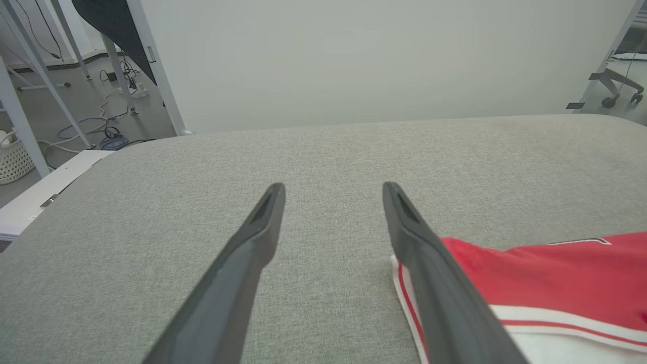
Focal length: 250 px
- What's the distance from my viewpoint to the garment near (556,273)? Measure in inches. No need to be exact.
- The garment near (556,273) is at a depth of 8 inches.
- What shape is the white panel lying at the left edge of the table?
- Rectangular
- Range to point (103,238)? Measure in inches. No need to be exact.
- Point (103,238) appears at a camera distance of 10 inches.
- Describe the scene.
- Two dark gripper fingers reach over a grey, textured table surface. A red and white piece of fabric lies at the lower right. Behind the table are a pale panel, some cables on the floor at the left, and a wheeled base at the upper right.
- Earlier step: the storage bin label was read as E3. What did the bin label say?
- The storage bin label said E3.
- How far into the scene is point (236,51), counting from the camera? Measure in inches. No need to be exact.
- From where the picture was taken, point (236,51) is about 22 inches away.
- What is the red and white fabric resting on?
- The red and white fabric is on the grey table surface.
